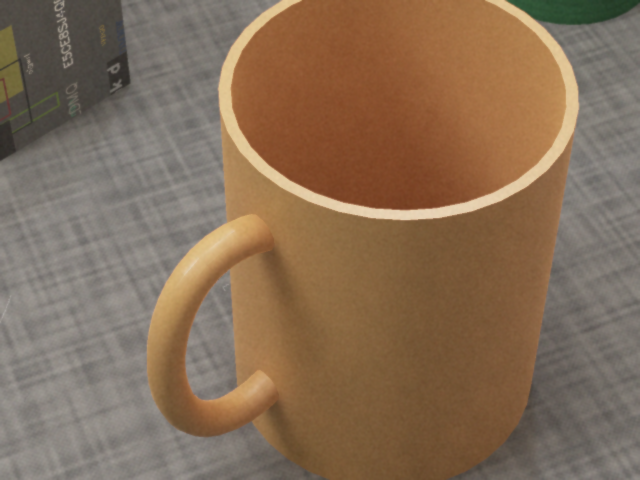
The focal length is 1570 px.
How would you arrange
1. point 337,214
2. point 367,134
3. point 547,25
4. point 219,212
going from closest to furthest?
point 337,214 → point 367,134 → point 219,212 → point 547,25

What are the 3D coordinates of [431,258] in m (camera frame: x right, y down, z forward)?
(0.027, 0.004, 0.374)

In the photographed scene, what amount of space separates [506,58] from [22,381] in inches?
6.88

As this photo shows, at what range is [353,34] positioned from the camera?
1.421 ft

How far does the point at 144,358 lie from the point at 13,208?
0.259 ft

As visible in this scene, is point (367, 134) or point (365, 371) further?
point (367, 134)

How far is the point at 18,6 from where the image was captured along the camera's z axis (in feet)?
1.638

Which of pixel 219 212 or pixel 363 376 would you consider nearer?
pixel 363 376

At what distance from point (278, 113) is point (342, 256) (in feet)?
0.248

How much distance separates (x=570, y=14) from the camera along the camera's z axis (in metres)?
0.580

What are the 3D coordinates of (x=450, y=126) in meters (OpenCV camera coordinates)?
(0.038, -0.033, 0.455)

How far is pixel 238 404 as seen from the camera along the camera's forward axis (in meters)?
0.429

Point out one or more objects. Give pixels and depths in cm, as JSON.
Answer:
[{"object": "mug", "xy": [366, 289], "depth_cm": 38.3}]

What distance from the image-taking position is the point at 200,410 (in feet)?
1.357

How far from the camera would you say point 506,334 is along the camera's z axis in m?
0.413

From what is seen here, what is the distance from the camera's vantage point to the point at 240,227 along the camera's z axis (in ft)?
1.252

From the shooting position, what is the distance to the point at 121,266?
504 mm
